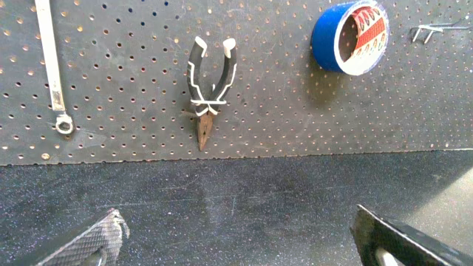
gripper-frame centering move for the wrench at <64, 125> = 22 centimetres to the left and 5 centimetres down
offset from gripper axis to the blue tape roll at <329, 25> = 11 centimetres to the right and 6 centimetres up
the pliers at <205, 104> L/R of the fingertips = Left
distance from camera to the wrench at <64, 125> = 29 centimetres
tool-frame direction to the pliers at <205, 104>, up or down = Down
